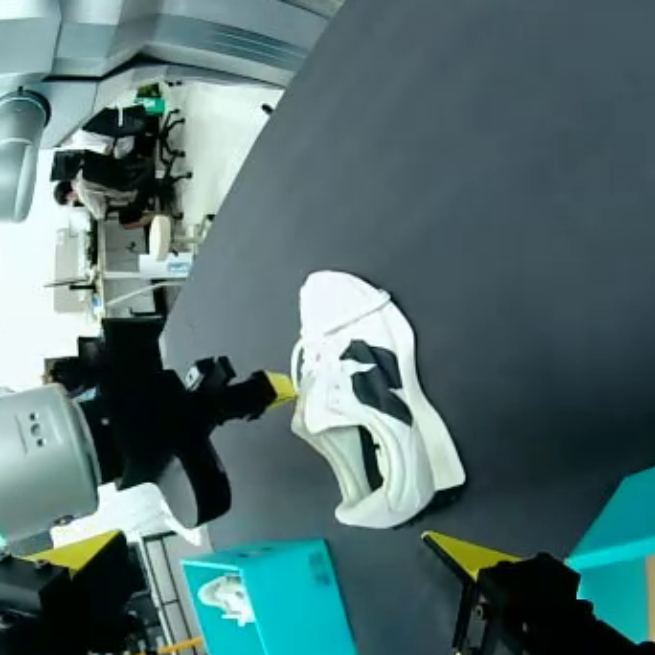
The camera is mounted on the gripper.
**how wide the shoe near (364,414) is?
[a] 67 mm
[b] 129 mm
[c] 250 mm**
b

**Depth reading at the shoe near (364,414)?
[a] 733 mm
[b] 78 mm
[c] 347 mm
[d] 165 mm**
c

